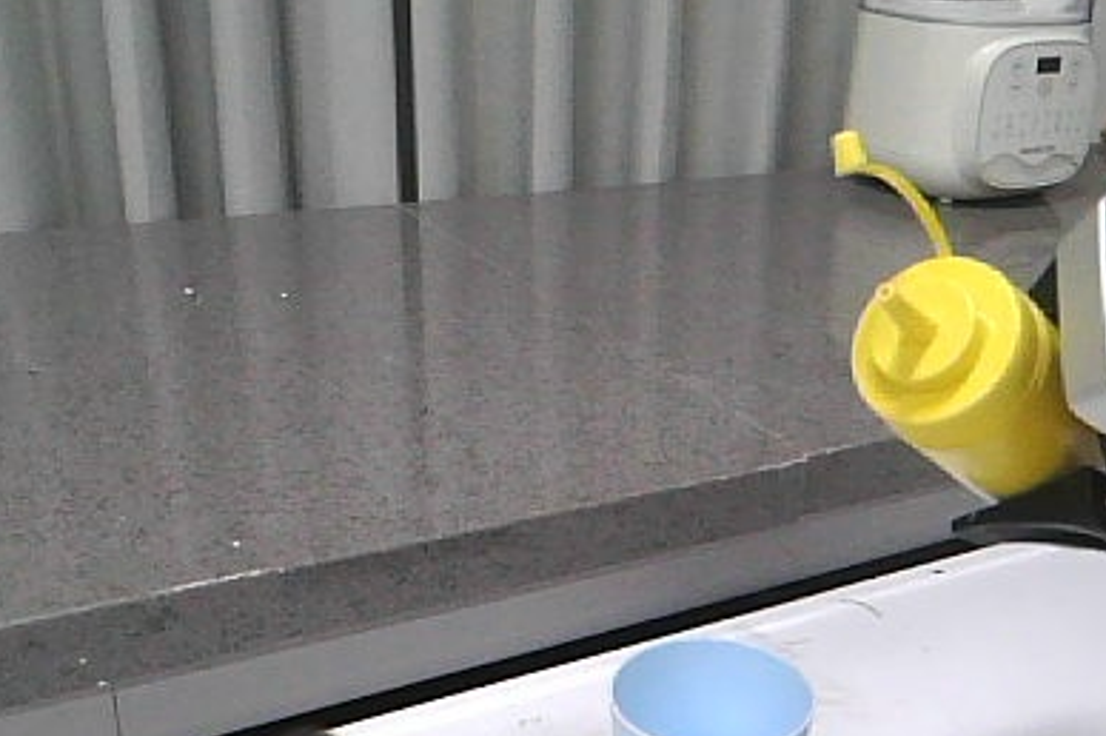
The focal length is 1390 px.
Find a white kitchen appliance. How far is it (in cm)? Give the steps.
Pixel: (973, 78)
Endpoints: (856, 44), (1090, 52)
Span in pixels = √((1090 − 856)² + (52 − 44)²) = 234 px
True span ≈ 21.8 cm
Depth = focal length × true span / span in pixels = 1390 × 21.8 / 234 = 129.5 cm
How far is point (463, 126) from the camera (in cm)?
128.2
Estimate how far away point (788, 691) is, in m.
0.524
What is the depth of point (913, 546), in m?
0.874
